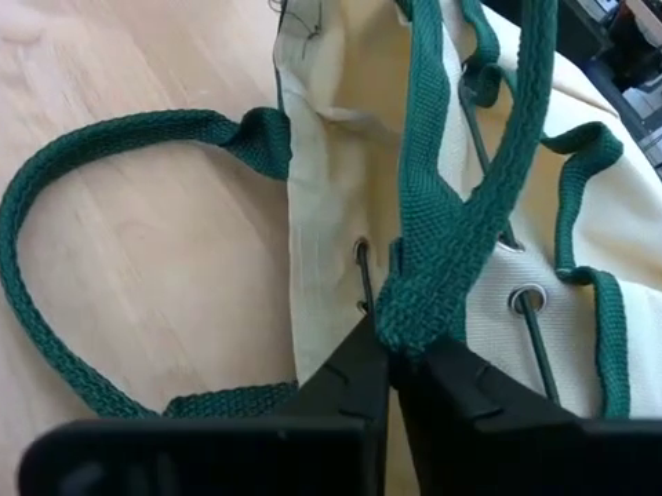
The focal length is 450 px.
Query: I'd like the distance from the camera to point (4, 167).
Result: 13.8 cm
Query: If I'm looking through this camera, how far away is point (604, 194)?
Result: 16.0 cm
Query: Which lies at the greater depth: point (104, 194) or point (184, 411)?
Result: point (104, 194)
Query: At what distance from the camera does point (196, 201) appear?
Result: 16.8 cm
